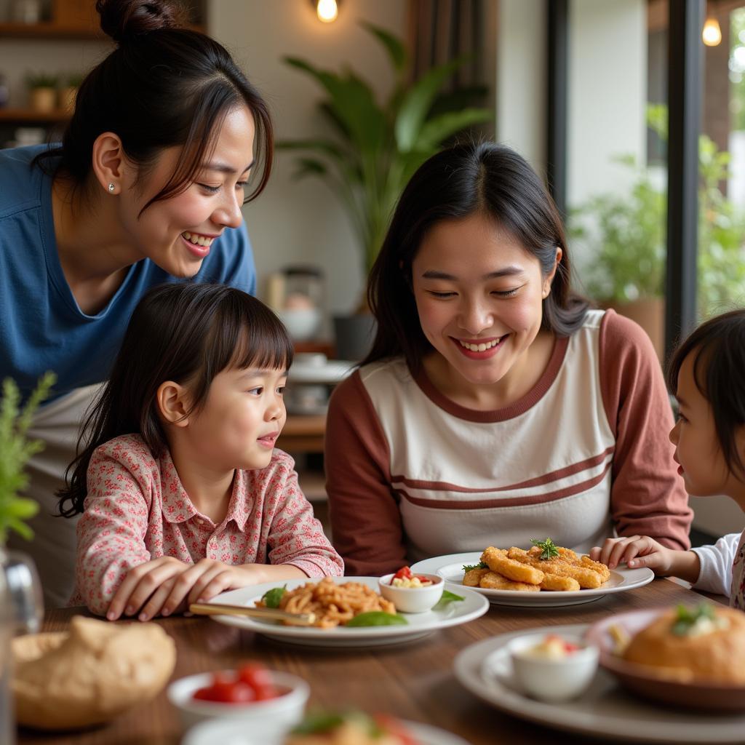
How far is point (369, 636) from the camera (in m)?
1.134
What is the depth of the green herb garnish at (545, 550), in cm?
142.4
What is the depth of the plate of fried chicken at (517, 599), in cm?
136.1
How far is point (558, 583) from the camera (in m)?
1.326
